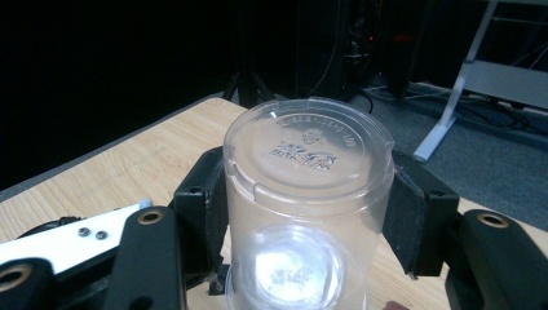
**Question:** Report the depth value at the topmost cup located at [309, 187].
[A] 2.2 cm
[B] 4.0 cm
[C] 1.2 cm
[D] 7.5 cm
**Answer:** D

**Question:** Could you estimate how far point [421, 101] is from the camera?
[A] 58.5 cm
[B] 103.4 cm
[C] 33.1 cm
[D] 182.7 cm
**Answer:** D

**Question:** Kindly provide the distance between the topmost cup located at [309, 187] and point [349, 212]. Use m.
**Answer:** 0.012 m.

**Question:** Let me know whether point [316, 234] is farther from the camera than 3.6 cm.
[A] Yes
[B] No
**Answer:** A

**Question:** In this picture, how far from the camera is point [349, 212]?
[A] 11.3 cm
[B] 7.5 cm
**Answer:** B

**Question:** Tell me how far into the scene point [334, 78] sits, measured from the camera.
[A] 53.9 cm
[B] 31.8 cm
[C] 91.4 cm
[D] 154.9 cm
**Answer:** D

